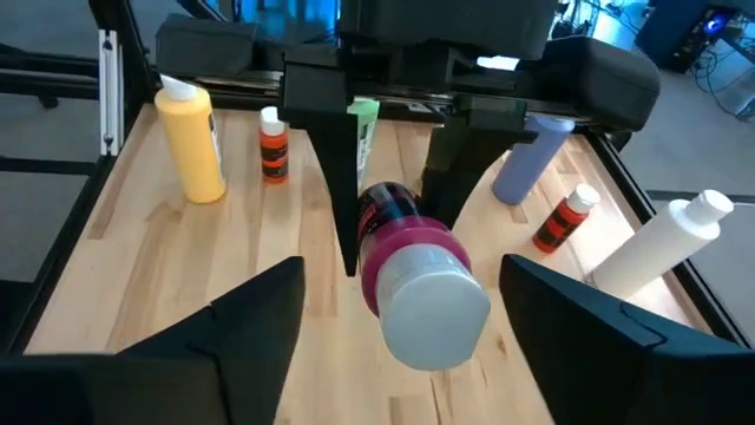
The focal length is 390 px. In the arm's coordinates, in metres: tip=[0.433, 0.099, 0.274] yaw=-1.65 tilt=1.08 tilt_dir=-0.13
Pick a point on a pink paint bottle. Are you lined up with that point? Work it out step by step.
Pink paint bottle: at (426, 296)
Where the gripper would land if lowered vertically: (412, 273)
Offset right in the image ≈ 0.000 m
Offset up in the image ≈ -0.014 m
Image right, in the arm's axes = (cos(yaw), sin(yaw)) = (cos(-1.65), sin(-1.65)) = (-0.079, -0.997)
Image up, in the arm's axes = (-sin(yaw), cos(yaw)) = (0.997, -0.079)
Move = offset right × image right + offset up × image up = 0.000 × (-0.079, -0.997) + (-0.014) × (0.997, -0.079) = (-0.014, 0.001) m
New position = tip + move = (0.433, 0.099) + (-0.014, 0.001) = (0.419, 0.100) m
Distance to move = √((-0.014)² + 0.001²) = 0.014 m
Lined up (within 0.02 m)? 0.014 < 0.02, so yes
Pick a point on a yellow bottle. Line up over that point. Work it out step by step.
Yellow bottle: at (182, 99)
Where the gripper would land if lowered vertically: (412, 273)
Offset right in the image ≈ -0.183 m
Offset up in the image ≈ 0.255 m
Image right, in the arm's axes = (cos(yaw), sin(yaw)) = (cos(-1.65), sin(-1.65)) = (-0.079, -0.997)
Image up, in the arm's axes = (-sin(yaw), cos(yaw)) = (0.997, -0.079)
Move = offset right × image right + offset up × image up = -0.183 × (-0.079, -0.997) + 0.255 × (0.997, -0.079) = (0.269, 0.162) m
New position = tip + move = (0.433, 0.099) + (0.269, 0.162) = (0.702, 0.261) m
Distance to move = √(0.269² + 0.162²) = 0.314 m
Lined up to begin with (within 0.02 m)? 0.314 ≥ 0.02, so no
